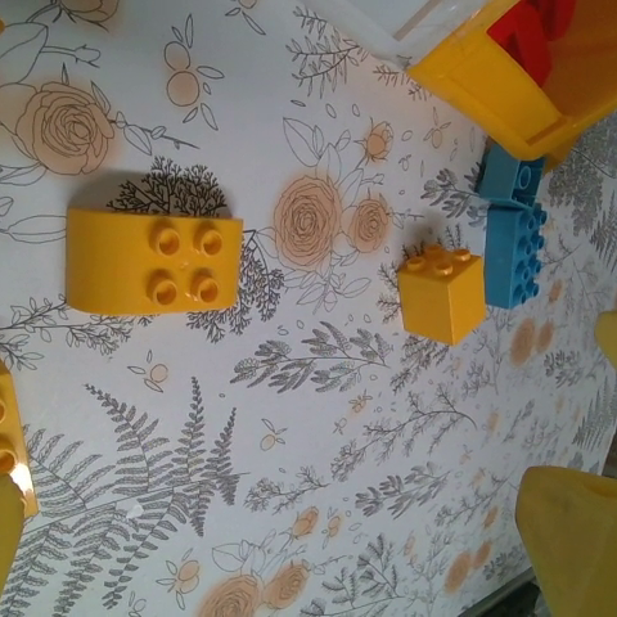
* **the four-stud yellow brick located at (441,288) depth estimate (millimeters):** 249
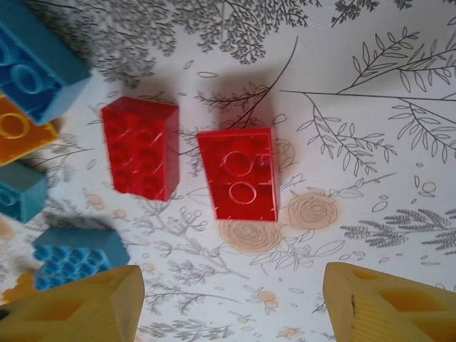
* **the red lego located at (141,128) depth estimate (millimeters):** 125
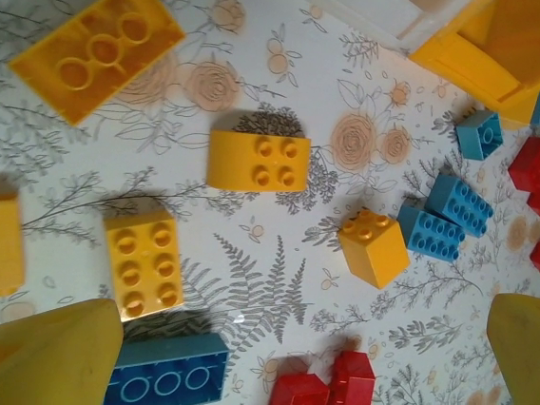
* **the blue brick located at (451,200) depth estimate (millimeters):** 300
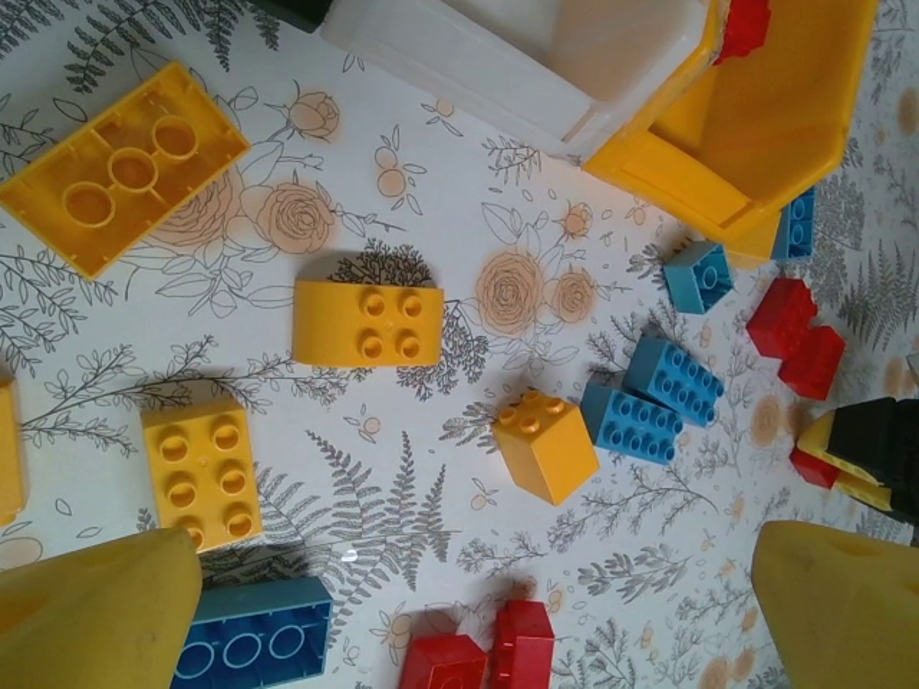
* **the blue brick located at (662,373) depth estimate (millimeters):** 310
